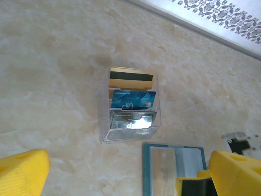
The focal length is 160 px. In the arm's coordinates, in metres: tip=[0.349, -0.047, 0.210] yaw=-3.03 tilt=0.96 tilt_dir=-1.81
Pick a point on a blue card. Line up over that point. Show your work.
Blue card: at (133, 99)
Going straight down, the gripper lands at: (74, 165)
Error right in the picture ~ 0.079 m
Error up in the picture ~ 0.111 m
Picture right, in the arm's axes = (cos(yaw), sin(yaw)) = (cos(-3.03), sin(-3.03)) = (-0.994, -0.111)
Picture up, in the arm's axes = (-sin(yaw), cos(yaw)) = (0.111, -0.994)
Move = error right * picture right + error up * picture up = 0.079 * (-0.994, -0.111) + 0.111 * (0.111, -0.994) = (-0.066, -0.119) m
New position = tip + move = (0.349, -0.047) + (-0.066, -0.119) = (0.283, -0.166) m
Length of the move = sqrt((-0.066)**2 + (-0.119)**2) = 0.136 m
Already lined up (within 0.02 m)? 0.136 >= 0.02, so no
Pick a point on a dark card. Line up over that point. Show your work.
Dark card: at (132, 121)
Going straight down, the gripper lands at: (74, 165)
Error right in the picture ~ 0.085 m
Error up in the picture ~ 0.074 m
Picture right, in the arm's axes = (cos(yaw), sin(yaw)) = (cos(-3.03), sin(-3.03)) = (-0.994, -0.111)
Picture up, in the arm's axes = (-sin(yaw), cos(yaw)) = (0.111, -0.994)
Move = error right * picture right + error up * picture up = 0.085 * (-0.994, -0.111) + 0.074 * (0.111, -0.994) = (-0.076, -0.083) m
New position = tip + move = (0.349, -0.047) + (-0.076, -0.083) = (0.273, -0.130) m
Length of the move = sqrt((-0.076)**2 + (-0.083)**2) = 0.113 m
Already lined up (within 0.02 m)? 0.113 >= 0.02, so no
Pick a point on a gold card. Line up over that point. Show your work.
Gold card: at (131, 77)
Going straight down, the gripper lands at: (74, 165)
Error right in the picture ~ 0.068 m
Error up in the picture ~ 0.146 m
Picture right, in the arm's axes = (cos(yaw), sin(yaw)) = (cos(-3.03), sin(-3.03)) = (-0.994, -0.111)
Picture up, in the arm's axes = (-sin(yaw), cos(yaw)) = (0.111, -0.994)
Move = error right * picture right + error up * picture up = 0.068 * (-0.994, -0.111) + 0.146 * (0.111, -0.994) = (-0.051, -0.153) m
New position = tip + move = (0.349, -0.047) + (-0.051, -0.153) = (0.298, -0.200) m
Length of the move = sqrt((-0.051)**2 + (-0.153)**2) = 0.161 m
Already lined up (within 0.02 m)? 0.161 >= 0.02, so no
